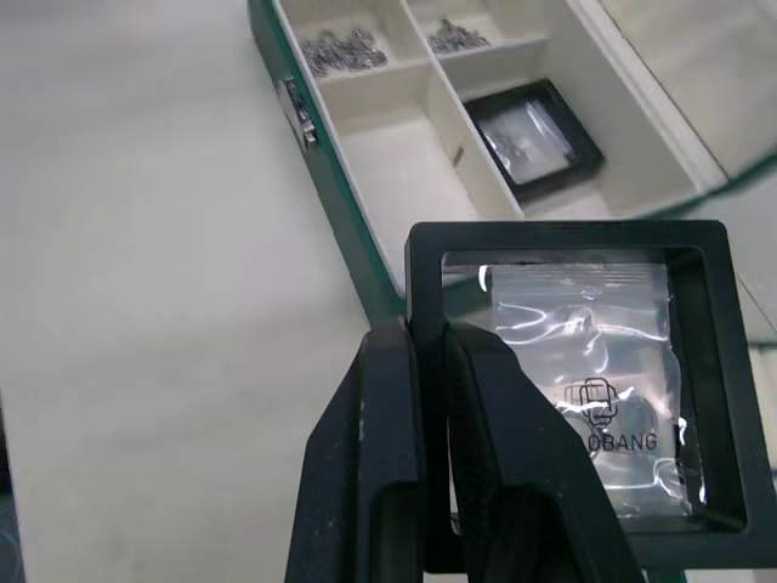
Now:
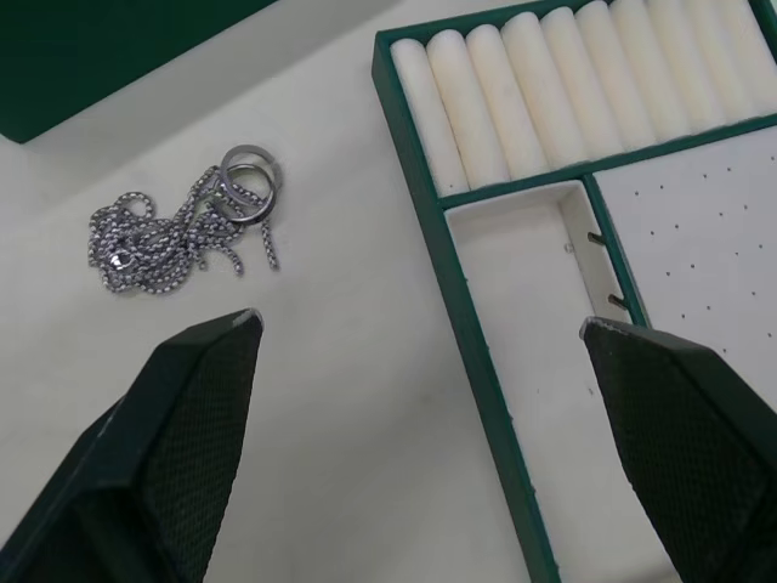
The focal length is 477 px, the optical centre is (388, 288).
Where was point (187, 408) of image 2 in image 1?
on the gripper
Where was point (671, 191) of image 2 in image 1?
out of view
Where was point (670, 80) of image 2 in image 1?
out of view
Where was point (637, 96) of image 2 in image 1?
out of view
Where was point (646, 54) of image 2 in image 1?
out of view
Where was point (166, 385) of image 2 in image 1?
on the gripper
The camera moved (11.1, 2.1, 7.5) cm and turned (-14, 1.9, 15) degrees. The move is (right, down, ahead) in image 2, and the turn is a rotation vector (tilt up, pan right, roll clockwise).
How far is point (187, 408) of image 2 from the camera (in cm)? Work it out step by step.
Match in image 1: it moves with the camera, so can't triangulate
Estimated depth ≈ 6.4 cm
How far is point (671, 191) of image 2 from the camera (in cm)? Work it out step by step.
Match in image 1: out of view, so can't triangulate
Estimated depth ≈ 16.0 cm
